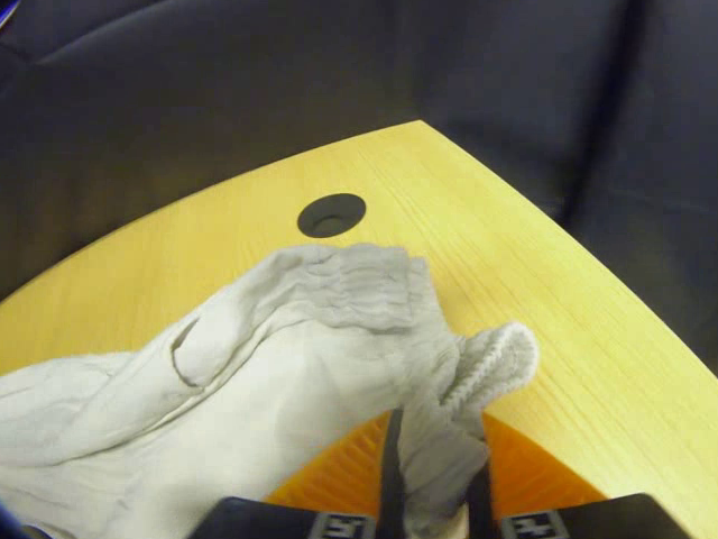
<question>What is the distance between the camera and the spot at column 244, row 78, in m? No need to be exact. Return JSON.</question>
<answer>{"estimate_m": 0.29}</answer>
<question>What is the distance between the camera and the spot at column 370, row 88, in m? No need to be exact. Return JSON.</question>
<answer>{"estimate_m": 0.33}</answer>
<question>What is the distance between the camera and the spot at column 463, row 192, in m? No need to be exact. Return JSON.</question>
<answer>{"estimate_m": 0.27}</answer>
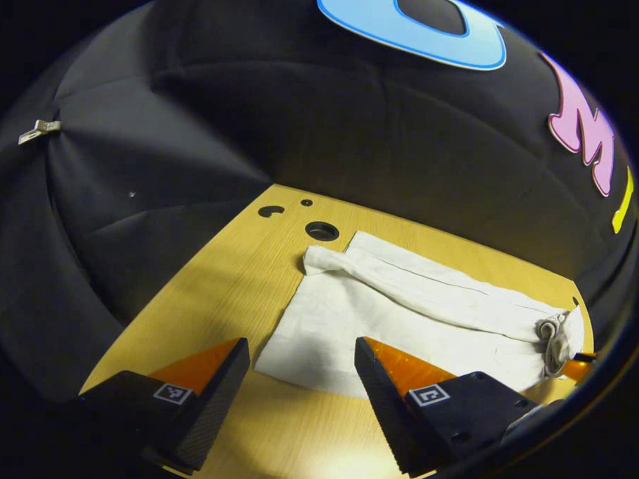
<question>What is the distance between the camera and the spot at column 293, row 256, in m? No need to be exact. Return JSON.</question>
<answer>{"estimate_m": 0.31}</answer>
<question>What is the distance between the camera and the trousers at column 410, row 315, in m? No need to be exact. Return JSON.</question>
<answer>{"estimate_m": 0.24}</answer>
<question>What is the distance between the camera and the spot at column 494, row 203, in m? No need to be exact. Return JSON.</question>
<answer>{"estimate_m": 0.34}</answer>
